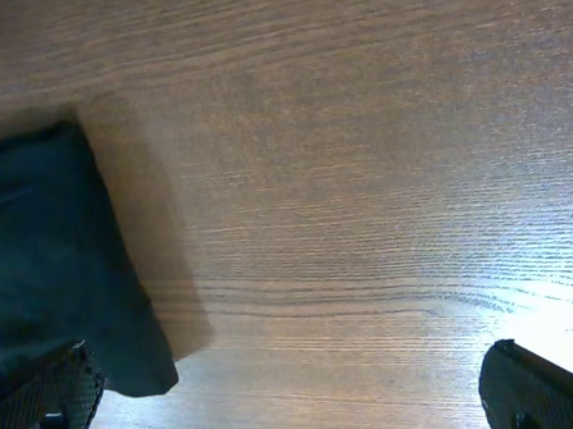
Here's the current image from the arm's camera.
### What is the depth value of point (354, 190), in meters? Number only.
0.257

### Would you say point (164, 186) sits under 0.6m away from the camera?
yes

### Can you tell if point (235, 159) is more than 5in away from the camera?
yes

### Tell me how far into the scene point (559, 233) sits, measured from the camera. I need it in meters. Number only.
0.237

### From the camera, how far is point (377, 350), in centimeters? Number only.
28.8

